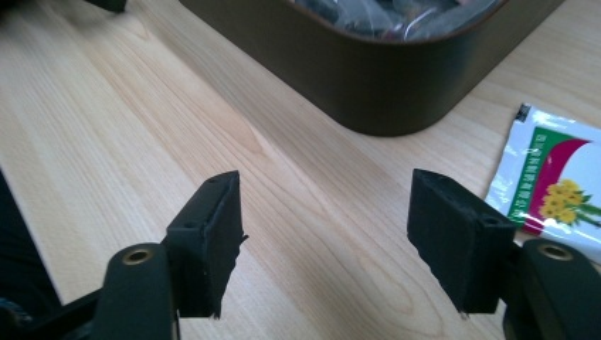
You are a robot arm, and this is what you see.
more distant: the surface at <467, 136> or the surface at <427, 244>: the surface at <467, 136>
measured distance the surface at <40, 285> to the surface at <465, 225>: 7.6 in
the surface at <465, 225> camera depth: 2.8 in
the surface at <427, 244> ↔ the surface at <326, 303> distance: 2.5 in
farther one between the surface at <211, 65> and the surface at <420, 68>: the surface at <211, 65>
